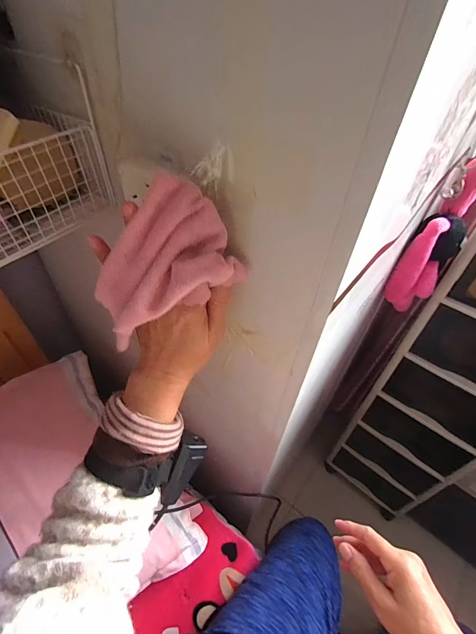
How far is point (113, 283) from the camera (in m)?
0.252

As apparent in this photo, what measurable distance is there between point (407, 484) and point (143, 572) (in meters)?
0.855

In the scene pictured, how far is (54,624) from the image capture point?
0.199 meters

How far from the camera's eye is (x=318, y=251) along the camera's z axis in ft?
0.760

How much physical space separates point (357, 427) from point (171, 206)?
962 mm

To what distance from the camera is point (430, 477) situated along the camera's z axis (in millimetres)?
904

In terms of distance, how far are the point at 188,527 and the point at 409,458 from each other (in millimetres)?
674

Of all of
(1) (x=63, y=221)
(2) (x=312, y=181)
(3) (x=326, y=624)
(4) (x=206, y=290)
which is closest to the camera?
(2) (x=312, y=181)

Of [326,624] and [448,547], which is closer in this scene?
[326,624]

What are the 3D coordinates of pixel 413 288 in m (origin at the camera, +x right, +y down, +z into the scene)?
(0.280, -0.046, 0.530)

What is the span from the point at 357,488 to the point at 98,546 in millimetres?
1169

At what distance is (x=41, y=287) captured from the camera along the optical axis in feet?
2.216

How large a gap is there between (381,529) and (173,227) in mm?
1411

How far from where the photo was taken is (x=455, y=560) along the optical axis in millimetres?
1123

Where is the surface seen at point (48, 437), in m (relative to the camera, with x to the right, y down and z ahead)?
(-0.319, 0.202, 0.514)

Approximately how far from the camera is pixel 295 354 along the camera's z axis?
0.311 meters

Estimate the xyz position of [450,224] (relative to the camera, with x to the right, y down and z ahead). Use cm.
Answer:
(29.8, -13.1, 47.1)

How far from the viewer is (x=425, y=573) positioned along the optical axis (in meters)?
0.338

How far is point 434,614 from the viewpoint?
0.306 meters

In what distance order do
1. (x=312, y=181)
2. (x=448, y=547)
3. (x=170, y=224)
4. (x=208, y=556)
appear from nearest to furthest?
(x=312, y=181), (x=170, y=224), (x=208, y=556), (x=448, y=547)

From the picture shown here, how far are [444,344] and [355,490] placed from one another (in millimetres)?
799

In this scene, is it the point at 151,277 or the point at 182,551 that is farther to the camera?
the point at 182,551

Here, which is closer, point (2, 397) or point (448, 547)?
point (2, 397)
